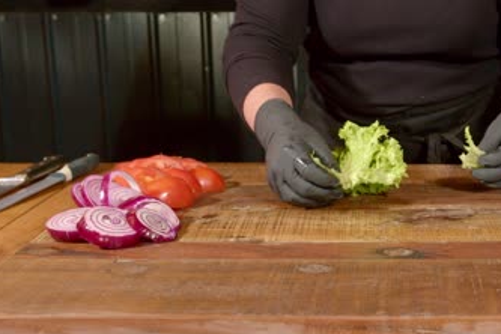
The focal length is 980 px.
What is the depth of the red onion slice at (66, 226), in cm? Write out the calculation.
Edges: (47, 230), (87, 208)
Real size ≈ 8.8 cm
Size in the image = √((87 - 47)² + (230 - 208)²) = 46 px
Distance from the camera = focal length × real size / size in the image = 980 × 8.8 / 46 = 187.5 cm
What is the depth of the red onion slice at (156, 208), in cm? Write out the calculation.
Edges: (122, 203), (179, 227)
Real size ≈ 12.3 cm
Size in the image = √((179 - 122)² + (227 - 203)²) = 62 px
Distance from the camera = focal length × real size / size in the image = 980 × 12.3 / 62 = 194.4 cm
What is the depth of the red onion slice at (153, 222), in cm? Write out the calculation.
Edges: (139, 208), (170, 241)
Real size ≈ 8.7 cm
Size in the image = √((170 - 139)² + (241 - 208)²) = 45 px
Distance from the camera = focal length × real size / size in the image = 980 × 8.7 / 45 = 189.5 cm
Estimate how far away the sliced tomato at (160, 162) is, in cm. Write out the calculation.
Edges: (131, 160), (180, 162)
Real size ≈ 11.7 cm
Size in the image = √((180 - 131)² + (162 - 160)²) = 49 px
Distance from the camera = focal length × real size / size in the image = 980 × 11.7 / 49 = 234.0 cm
